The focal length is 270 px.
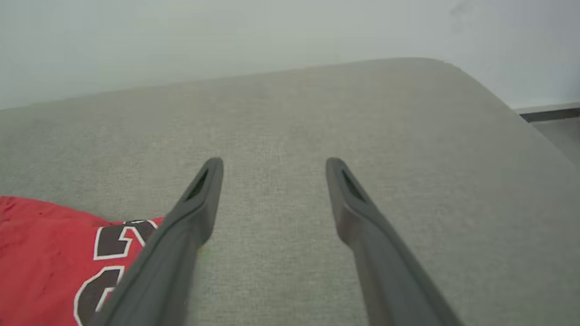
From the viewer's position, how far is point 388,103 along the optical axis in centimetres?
37.3

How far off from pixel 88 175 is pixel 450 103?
1.554ft

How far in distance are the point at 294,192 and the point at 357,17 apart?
1.571 ft

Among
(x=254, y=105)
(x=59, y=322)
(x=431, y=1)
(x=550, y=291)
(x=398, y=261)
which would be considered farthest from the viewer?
(x=431, y=1)

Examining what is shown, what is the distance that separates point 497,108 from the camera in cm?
36.3

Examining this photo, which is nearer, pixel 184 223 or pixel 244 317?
pixel 184 223

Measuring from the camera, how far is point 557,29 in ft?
2.085

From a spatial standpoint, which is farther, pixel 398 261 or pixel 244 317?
pixel 244 317

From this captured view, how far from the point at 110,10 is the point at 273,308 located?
2.110 ft

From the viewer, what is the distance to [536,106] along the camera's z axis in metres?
0.806

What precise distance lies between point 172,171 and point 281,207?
13.4 centimetres

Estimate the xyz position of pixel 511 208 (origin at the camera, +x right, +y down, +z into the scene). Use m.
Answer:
(0.205, 0.042, 0.257)

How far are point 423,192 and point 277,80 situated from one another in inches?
11.25

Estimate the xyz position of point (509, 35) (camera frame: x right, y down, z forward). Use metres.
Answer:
(0.521, -0.304, 0.634)

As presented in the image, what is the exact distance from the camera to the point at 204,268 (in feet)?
0.731

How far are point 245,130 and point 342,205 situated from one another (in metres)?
0.266

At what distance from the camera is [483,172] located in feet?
0.936

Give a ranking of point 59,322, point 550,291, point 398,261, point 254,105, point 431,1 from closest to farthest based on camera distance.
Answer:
point 398,261
point 59,322
point 550,291
point 254,105
point 431,1

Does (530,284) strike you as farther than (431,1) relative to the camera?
No

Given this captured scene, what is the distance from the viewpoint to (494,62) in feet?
2.236

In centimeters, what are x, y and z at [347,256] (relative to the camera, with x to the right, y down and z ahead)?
(4.7, 7.8, 22.9)

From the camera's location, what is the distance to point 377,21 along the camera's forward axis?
578 millimetres

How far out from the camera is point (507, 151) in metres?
0.306
